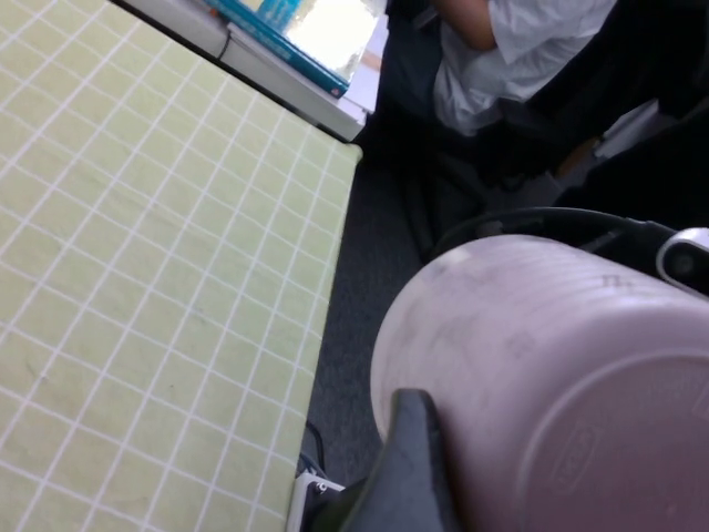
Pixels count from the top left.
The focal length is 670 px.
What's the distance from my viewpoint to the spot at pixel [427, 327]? 12.8 centimeters
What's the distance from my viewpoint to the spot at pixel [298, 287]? 73.3 centimeters
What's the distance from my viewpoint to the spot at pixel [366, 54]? 107.1 centimeters
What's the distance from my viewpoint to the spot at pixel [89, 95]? 71.6 centimeters
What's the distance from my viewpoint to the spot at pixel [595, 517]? 8.9 centimeters
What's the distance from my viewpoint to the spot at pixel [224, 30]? 90.1 centimeters
